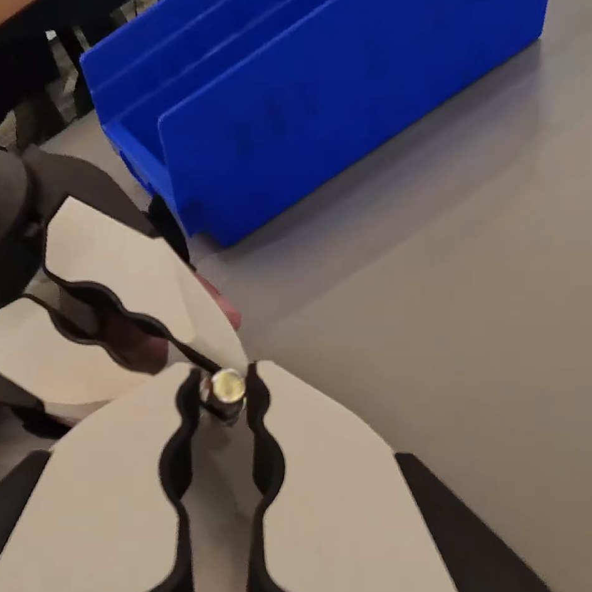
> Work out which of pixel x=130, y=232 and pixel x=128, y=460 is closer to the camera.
pixel x=128, y=460
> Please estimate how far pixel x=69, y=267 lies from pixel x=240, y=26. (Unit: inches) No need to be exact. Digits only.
16
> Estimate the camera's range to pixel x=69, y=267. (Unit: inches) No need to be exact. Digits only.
7
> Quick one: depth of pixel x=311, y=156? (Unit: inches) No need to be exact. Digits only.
14
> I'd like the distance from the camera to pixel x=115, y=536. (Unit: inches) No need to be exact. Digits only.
3
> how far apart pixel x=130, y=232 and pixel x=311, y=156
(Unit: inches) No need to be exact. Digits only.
9
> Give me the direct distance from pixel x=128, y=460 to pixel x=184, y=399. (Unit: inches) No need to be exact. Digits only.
1
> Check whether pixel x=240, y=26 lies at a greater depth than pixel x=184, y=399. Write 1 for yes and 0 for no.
1
